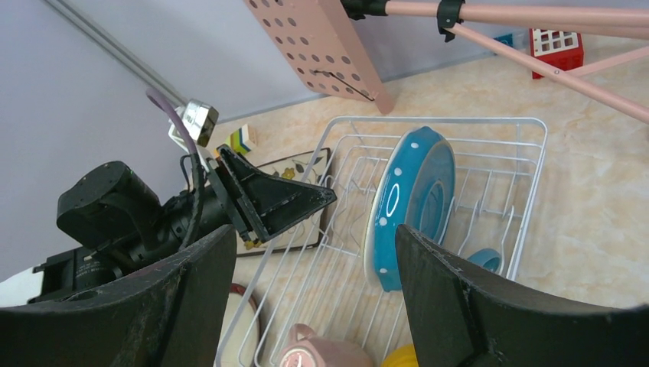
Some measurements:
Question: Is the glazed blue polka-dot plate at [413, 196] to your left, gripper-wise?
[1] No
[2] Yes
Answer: 1

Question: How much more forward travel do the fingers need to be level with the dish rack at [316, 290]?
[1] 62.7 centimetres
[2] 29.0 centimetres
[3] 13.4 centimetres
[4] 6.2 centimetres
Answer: 3

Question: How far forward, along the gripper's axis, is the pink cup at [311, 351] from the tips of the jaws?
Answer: 0.9 centimetres

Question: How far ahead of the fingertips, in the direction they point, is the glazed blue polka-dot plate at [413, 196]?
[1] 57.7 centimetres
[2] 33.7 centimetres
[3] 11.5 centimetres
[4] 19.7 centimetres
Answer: 3

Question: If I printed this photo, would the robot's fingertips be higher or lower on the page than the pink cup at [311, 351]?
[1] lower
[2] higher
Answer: 2

